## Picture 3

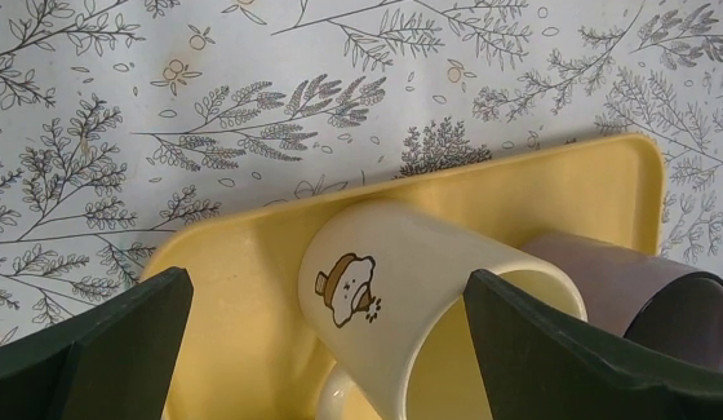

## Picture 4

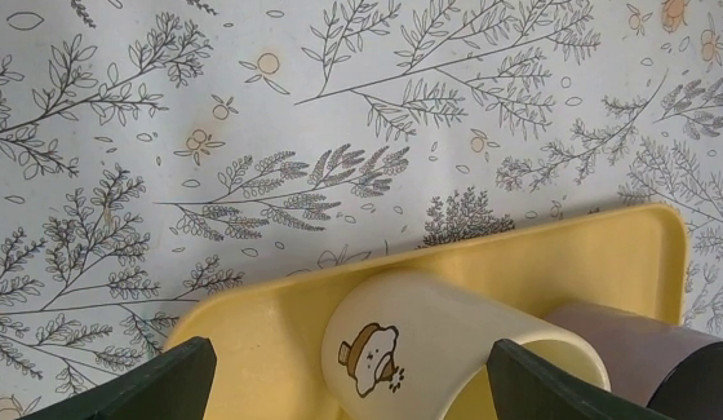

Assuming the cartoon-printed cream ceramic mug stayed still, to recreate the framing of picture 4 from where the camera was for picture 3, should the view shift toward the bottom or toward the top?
Toward the top

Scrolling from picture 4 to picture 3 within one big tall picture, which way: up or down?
Down

